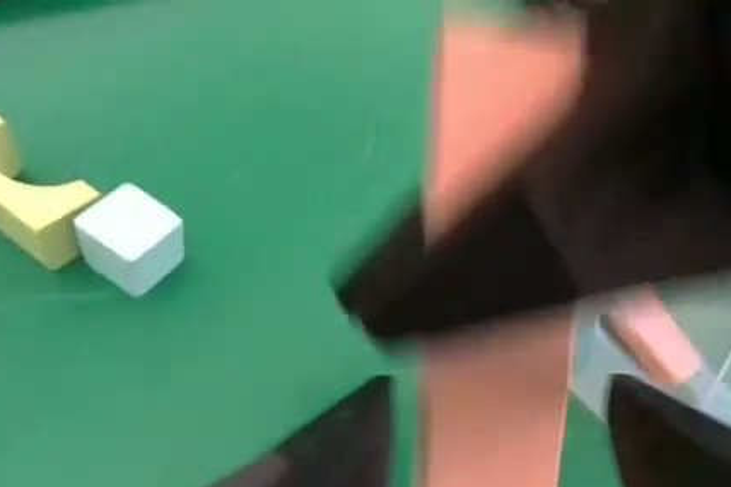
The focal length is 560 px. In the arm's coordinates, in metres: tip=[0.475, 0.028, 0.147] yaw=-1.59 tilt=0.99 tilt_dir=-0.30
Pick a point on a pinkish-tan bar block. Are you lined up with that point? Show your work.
Pinkish-tan bar block: at (485, 462)
Where the gripper would land, going straight down: (491, 416)
Error right in the image ≈ 0.003 m
Error up in the image ≈ -0.006 m
Image right, in the arm's axes = (cos(yaw), sin(yaw)) = (cos(-1.59), sin(-1.59)) = (-0.019, -1.000)
Image up, in the arm's axes = (-sin(yaw), cos(yaw)) = (1.000, -0.019)
Move = error right × image right + error up × image up = 0.003 × (-0.019, -1.000) + (-0.006) × (1.000, -0.019) = (-0.006, -0.003) m
New position = tip + move = (0.475, 0.028) + (-0.006, -0.003) = (0.469, 0.025) m
Distance to move = √((-0.006)² + (-0.003)²) = 0.007 m
Lined up (within 0.02 m)? 0.007 < 0.02, so yes
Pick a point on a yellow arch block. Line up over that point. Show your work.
Yellow arch block: at (0, 180)
Where the gripper would land, going straight down: (491, 416)
Error right in the image ≈ -0.151 m
Error up in the image ≈ 0.114 m
Image right, in the arm's axes = (cos(yaw), sin(yaw)) = (cos(-1.59), sin(-1.59)) = (-0.019, -1.000)
Image up, in the arm's axes = (-sin(yaw), cos(yaw)) = (1.000, -0.019)
Move = error right × image right + error up × image up = -0.151 × (-0.019, -1.000) + 0.114 × (1.000, -0.019) = (0.117, 0.149) m
New position = tip + move = (0.475, 0.028) + (0.117, 0.149) = (0.592, 0.177) m
Distance to move = √(0.117² + 0.149²) = 0.189 m
Lined up before moving (within 0.02 m)? 0.189 ≥ 0.02, so no
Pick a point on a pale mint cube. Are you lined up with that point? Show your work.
Pale mint cube: at (128, 240)
Where the gripper would land, going straight down: (491, 416)
Error right in the image ≈ -0.102 m
Error up in the image ≈ 0.099 m
Image right, in the arm's axes = (cos(yaw), sin(yaw)) = (cos(-1.59), sin(-1.59)) = (-0.019, -1.000)
Image up, in the arm's axes = (-sin(yaw), cos(yaw)) = (1.000, -0.019)
Move = error right × image right + error up × image up = -0.102 × (-0.019, -1.000) + 0.099 × (1.000, -0.019) = (0.101, 0.100) m
New position = tip + move = (0.475, 0.028) + (0.101, 0.100) = (0.576, 0.128) m
Distance to move = √(0.101² + 0.100²) = 0.142 m
Lined up (within 0.02 m)? 0.142 ≥ 0.02, so no
